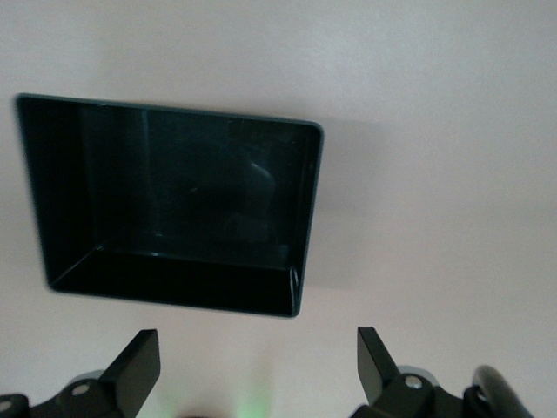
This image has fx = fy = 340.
distance from camera to point x=474, y=306	20.4 in
point x=103, y=354 camera depth	23.4 in
camera-nearest of point x=484, y=183 and point x=167, y=357	Point x=484, y=183
